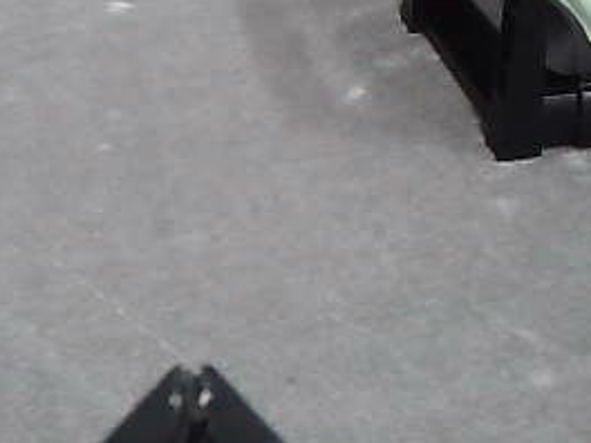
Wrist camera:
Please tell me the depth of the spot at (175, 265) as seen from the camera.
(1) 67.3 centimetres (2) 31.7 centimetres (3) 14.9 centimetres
2
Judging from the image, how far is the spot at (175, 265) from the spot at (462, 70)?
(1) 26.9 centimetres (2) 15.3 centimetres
2
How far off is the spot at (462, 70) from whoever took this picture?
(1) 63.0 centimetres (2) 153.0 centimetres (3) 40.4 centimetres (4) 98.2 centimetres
3
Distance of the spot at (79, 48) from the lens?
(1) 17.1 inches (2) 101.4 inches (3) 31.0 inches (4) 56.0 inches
1
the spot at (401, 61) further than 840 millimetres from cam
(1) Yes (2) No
2
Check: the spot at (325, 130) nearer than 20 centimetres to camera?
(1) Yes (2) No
2
